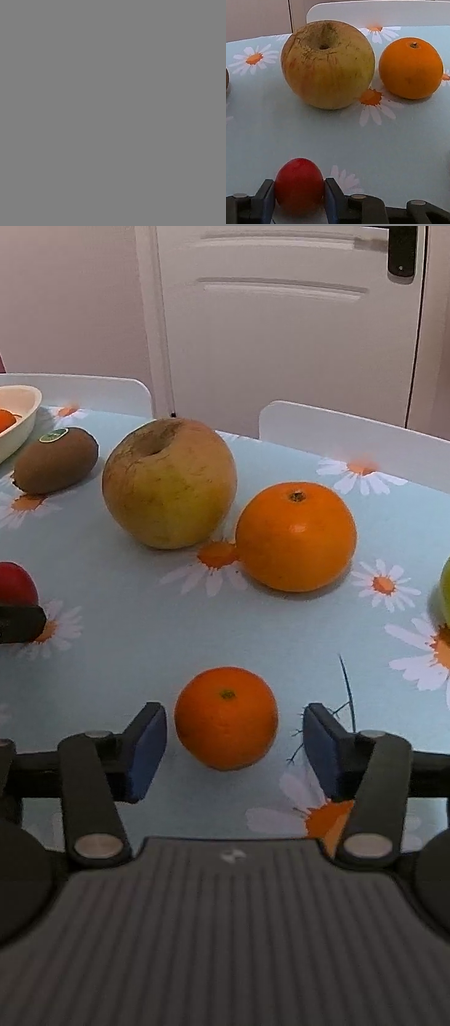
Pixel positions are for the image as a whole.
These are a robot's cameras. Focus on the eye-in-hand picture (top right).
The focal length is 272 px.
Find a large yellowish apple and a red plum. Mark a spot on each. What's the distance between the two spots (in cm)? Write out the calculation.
Large yellowish apple: at (328, 65), depth: about 18.2 cm
Red plum: at (299, 186), depth: about 13.9 cm
Difference across the image: about 7.6 cm
Depth difference = 18.2 - 13.9 = 4.3 cm
Distance = sqrt(difference across the image^2 + depth difference^2) = sqrt(7.6^2 + 4.3^2) = 8.7 cm
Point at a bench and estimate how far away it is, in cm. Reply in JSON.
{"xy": [245, 153], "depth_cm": 19.9}
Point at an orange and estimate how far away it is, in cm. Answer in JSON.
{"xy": [411, 72], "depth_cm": 20.1}
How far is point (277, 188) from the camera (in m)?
0.144
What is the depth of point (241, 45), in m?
0.309
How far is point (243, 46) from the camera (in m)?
0.307
